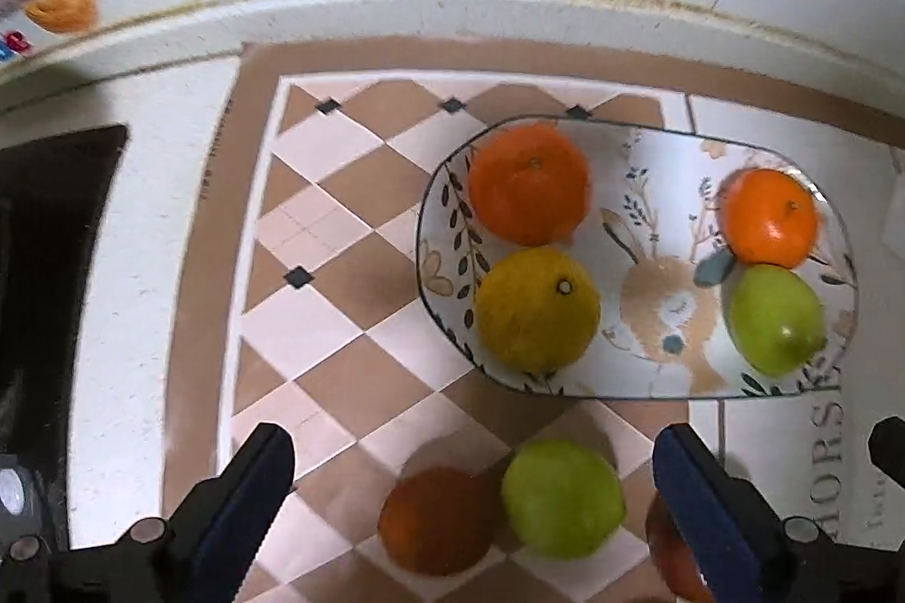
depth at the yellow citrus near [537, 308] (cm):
20.8
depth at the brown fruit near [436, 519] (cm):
20.0
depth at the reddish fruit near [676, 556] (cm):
20.2
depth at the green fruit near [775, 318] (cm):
21.8
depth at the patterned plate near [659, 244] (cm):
27.6
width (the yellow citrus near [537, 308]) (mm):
57
